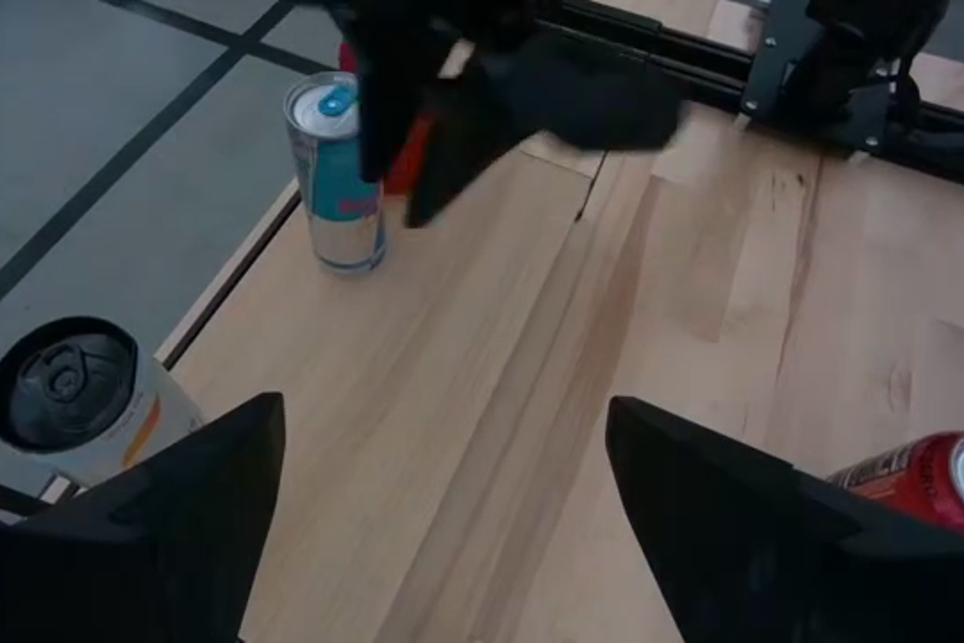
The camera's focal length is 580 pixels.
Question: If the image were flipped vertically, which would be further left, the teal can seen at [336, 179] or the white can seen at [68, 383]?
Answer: the white can

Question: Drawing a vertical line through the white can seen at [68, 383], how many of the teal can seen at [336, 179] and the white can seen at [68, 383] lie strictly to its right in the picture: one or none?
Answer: one

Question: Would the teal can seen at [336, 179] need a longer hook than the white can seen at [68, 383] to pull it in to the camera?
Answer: yes

